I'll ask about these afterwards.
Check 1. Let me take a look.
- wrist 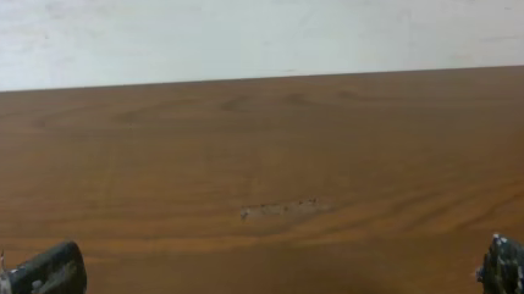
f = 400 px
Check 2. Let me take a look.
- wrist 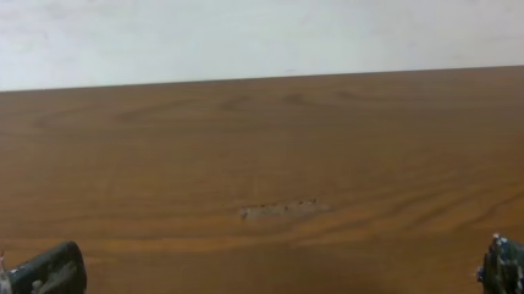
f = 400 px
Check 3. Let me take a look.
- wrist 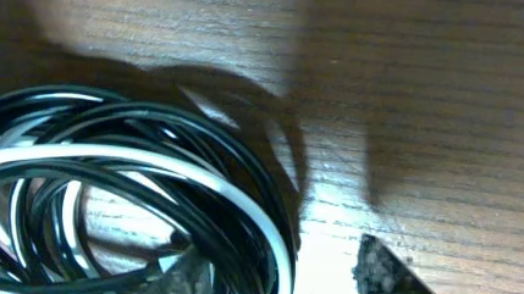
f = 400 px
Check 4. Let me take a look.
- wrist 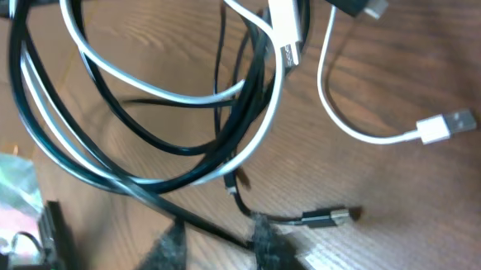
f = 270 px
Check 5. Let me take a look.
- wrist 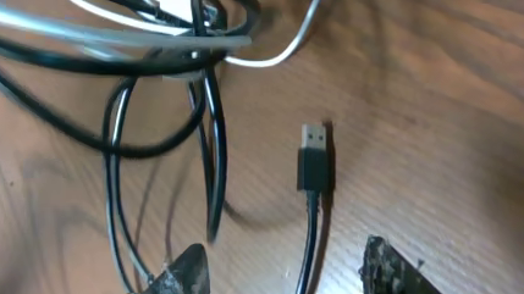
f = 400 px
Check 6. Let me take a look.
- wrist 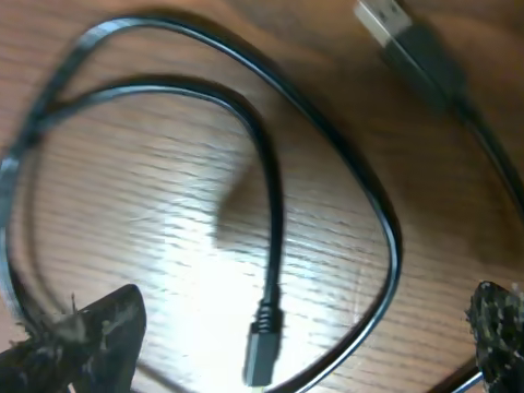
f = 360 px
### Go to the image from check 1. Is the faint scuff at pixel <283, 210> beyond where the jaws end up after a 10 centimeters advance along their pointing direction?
Yes

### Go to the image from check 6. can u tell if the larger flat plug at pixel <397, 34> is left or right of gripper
right

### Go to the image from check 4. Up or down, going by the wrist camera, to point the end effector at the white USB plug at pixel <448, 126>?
up

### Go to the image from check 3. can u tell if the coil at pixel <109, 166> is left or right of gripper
left

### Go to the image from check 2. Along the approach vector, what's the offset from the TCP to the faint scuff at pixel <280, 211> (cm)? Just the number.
22.4

